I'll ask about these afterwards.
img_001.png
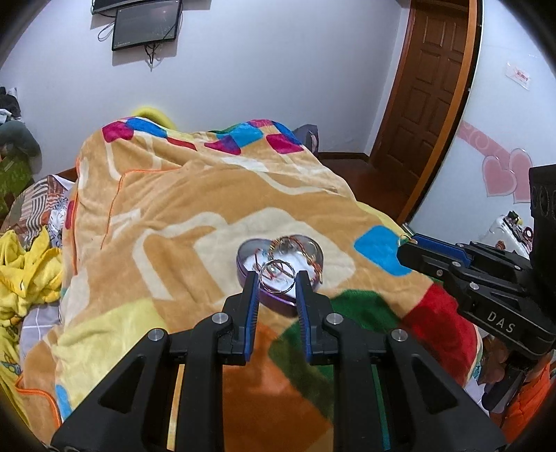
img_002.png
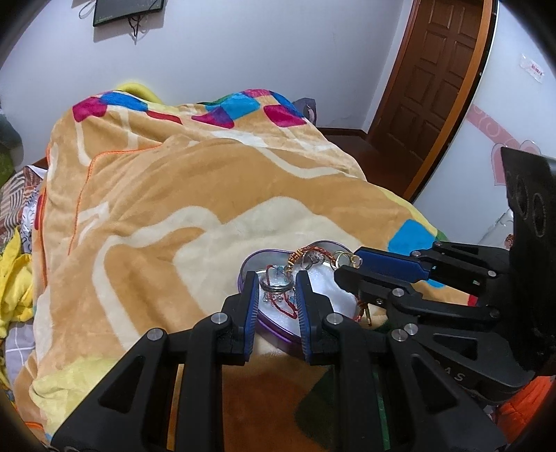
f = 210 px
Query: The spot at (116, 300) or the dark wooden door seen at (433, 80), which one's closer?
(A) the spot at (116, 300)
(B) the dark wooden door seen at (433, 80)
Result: A
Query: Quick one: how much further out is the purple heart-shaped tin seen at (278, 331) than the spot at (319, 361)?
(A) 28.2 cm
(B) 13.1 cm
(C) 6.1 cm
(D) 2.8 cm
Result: C
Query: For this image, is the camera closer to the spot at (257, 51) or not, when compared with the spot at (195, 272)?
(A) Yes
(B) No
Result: B
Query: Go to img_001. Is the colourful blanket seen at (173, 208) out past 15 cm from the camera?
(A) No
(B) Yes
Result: B
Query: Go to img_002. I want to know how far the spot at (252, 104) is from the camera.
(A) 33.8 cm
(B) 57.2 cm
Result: B
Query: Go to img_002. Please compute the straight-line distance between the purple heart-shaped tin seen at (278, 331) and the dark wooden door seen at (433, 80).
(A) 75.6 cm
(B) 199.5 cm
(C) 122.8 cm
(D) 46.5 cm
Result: B
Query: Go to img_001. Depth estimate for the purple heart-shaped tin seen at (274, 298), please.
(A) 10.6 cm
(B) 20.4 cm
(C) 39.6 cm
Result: B
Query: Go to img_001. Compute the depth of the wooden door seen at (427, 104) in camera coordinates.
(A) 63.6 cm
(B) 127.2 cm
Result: B
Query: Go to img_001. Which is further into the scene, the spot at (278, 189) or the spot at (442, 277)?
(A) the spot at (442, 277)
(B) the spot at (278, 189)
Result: B
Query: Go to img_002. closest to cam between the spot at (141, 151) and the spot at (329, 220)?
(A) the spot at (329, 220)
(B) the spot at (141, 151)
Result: A
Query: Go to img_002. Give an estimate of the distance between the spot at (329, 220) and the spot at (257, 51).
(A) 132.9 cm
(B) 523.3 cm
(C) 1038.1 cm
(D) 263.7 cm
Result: A
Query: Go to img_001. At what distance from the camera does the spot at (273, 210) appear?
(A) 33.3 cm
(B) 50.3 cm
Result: A
